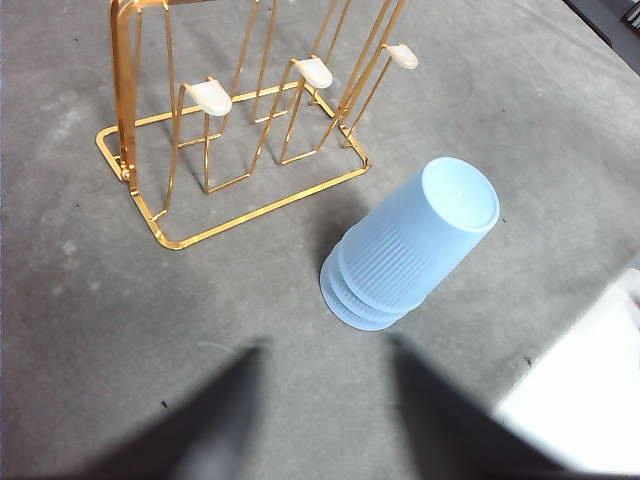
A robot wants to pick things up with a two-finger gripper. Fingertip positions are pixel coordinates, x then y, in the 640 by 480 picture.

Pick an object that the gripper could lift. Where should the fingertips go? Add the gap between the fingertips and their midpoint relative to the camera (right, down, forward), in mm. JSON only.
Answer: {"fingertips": [[382, 179], [475, 268]], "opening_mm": 87, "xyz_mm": [68, -12, 308]}

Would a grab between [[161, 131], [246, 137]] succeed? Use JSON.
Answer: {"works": true}

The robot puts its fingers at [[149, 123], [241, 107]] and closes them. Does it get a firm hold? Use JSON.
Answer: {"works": true}

